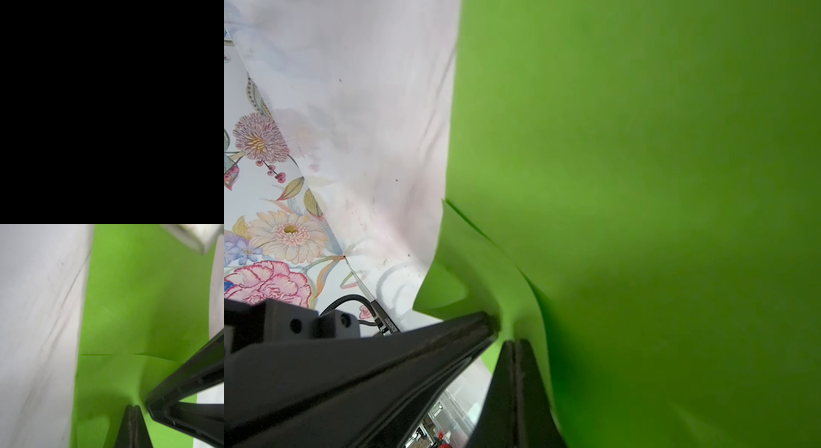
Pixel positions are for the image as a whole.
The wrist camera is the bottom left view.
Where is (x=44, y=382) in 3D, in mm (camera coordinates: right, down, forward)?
(-39, 25, 87)

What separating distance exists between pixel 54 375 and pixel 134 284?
0.247ft

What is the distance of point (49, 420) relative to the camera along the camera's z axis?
0.088 meters

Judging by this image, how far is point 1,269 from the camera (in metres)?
0.082

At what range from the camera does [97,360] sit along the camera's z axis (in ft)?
0.300

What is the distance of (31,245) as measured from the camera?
0.274ft

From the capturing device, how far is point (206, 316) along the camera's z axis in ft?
0.353

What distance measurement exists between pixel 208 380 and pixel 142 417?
0.043 metres

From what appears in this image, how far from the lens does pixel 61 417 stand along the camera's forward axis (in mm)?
89

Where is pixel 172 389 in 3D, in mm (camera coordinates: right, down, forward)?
(35, 29, 74)

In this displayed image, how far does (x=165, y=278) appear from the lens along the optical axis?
3.92 inches

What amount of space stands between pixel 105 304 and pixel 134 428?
0.231 ft

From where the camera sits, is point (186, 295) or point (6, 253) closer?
point (6, 253)

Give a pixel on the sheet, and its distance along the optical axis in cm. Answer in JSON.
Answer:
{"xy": [140, 302], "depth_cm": 9.6}

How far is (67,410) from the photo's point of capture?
9.0 cm
